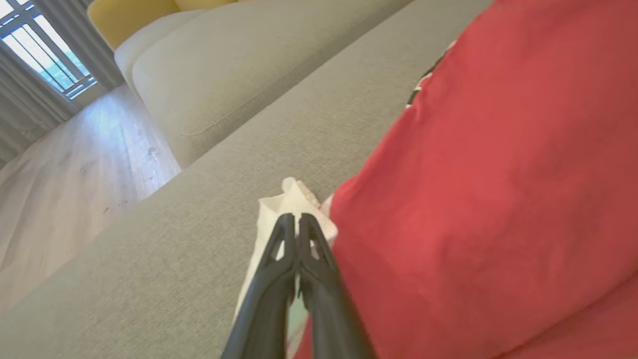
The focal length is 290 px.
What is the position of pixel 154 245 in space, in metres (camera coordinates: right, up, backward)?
(-0.133, -0.053, -0.220)

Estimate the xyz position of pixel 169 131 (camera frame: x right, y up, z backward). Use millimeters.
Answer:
(-288, 94, -541)

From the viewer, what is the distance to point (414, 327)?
4.07 inches

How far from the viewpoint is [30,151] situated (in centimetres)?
245.6

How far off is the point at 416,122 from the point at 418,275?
0.094 meters

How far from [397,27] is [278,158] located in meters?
0.234

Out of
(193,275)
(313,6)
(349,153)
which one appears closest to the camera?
(193,275)

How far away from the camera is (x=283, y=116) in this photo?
0.300 m

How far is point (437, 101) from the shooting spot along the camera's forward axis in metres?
0.183

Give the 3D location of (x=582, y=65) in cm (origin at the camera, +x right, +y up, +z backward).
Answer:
(12.3, 5.3, -14.2)

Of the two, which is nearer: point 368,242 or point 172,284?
point 368,242

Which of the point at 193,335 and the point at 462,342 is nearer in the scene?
the point at 462,342

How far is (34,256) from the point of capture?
3.524 feet

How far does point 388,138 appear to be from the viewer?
6.39 inches

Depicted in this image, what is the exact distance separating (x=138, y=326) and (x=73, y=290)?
0.366 feet

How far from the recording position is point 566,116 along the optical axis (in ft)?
0.424

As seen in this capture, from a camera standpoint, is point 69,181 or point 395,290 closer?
point 395,290

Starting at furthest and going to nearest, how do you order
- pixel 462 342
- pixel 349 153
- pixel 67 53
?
pixel 67 53 > pixel 349 153 > pixel 462 342

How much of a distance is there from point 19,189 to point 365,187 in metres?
2.660

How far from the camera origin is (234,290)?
0.162 meters

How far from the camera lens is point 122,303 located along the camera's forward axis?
0.186 m

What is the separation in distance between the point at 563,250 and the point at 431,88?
0.120 m

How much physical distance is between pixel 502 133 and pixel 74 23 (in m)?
3.690
